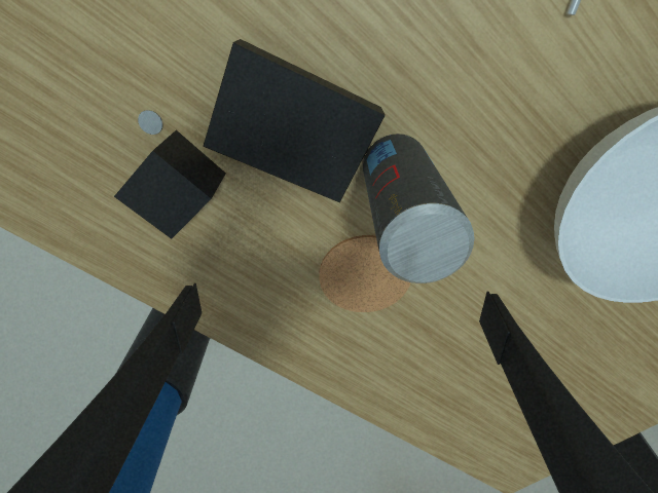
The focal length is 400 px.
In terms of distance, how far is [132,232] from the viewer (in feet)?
1.211

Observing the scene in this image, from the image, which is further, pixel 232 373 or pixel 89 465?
pixel 232 373

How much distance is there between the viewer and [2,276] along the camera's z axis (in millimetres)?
1189

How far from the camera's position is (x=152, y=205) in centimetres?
29.8

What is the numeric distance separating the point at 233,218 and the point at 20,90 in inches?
7.27

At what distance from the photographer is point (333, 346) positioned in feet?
1.473

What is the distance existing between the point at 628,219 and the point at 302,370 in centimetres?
36.4

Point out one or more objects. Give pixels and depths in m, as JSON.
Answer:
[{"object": "bowl", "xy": [614, 215], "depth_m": 0.355}, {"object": "coaster", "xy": [359, 276], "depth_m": 0.392}, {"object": "box", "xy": [290, 122], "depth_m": 0.289}, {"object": "cube", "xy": [172, 185], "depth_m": 0.289}, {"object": "coin", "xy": [150, 122], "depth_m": 0.313}, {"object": "can", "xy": [414, 213], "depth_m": 0.210}]

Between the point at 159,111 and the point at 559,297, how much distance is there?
416 millimetres

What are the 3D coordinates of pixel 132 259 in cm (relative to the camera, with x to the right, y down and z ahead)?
(-19.1, 1.2, 38.5)

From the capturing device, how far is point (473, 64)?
29.3 centimetres

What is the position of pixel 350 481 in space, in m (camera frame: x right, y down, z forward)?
(0.096, 1.068, 1.807)

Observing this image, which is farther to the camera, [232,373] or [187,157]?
[232,373]

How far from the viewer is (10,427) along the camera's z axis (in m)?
1.588

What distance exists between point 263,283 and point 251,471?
5.554 ft

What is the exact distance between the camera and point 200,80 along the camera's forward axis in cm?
29.9

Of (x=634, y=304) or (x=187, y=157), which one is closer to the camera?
(x=187, y=157)

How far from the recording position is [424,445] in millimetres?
552
